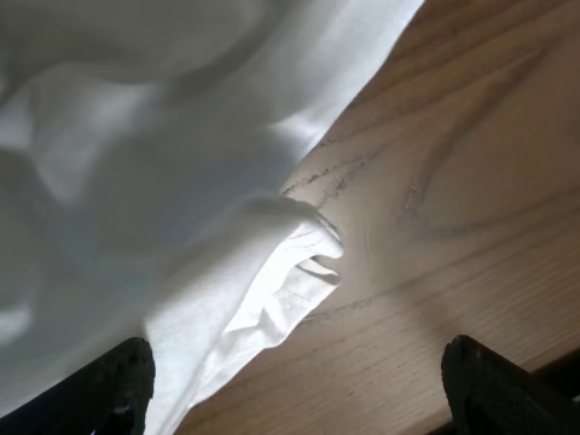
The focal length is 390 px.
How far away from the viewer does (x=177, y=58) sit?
127 millimetres

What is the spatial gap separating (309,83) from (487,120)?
8.0cm

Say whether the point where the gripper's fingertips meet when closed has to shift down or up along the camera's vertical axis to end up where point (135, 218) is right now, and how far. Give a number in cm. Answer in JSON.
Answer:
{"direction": "up", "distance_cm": 3.4}

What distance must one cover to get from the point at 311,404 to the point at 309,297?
8.6cm

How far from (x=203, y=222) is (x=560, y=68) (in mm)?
158

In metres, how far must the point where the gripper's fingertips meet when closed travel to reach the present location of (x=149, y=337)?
0.058

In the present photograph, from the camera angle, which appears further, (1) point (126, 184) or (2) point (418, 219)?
(2) point (418, 219)

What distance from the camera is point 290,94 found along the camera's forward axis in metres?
0.138

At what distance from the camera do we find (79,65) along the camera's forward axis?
0.122 meters

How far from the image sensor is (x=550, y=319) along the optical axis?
22.9 cm

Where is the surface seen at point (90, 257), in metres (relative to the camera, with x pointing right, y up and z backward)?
(-0.066, -0.013, -0.130)

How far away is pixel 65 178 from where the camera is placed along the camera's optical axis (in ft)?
0.418

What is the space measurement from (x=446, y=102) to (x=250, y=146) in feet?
0.265

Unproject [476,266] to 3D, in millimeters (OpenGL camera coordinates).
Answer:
(96, -25, -198)

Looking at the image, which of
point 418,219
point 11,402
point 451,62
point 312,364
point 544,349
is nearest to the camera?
point 11,402

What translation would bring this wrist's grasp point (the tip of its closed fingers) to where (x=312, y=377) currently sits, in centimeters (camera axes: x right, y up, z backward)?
(1.1, -5.2, -11.6)

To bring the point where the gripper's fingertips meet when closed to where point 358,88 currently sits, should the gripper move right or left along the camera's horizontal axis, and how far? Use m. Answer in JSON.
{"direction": "right", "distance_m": 0.024}

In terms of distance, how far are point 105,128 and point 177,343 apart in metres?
0.074

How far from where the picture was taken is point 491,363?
75 millimetres

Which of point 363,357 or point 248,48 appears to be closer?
point 248,48

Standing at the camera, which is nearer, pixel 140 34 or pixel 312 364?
pixel 140 34

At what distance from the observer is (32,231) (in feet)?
0.407

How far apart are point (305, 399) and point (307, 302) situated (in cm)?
7.8

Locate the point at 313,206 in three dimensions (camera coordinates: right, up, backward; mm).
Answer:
(10, 5, -164)

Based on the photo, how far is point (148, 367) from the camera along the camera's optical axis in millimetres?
94

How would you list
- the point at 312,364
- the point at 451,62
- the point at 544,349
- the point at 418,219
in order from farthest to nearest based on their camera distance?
1. the point at 544,349
2. the point at 312,364
3. the point at 418,219
4. the point at 451,62

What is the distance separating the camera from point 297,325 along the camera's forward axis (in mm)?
192
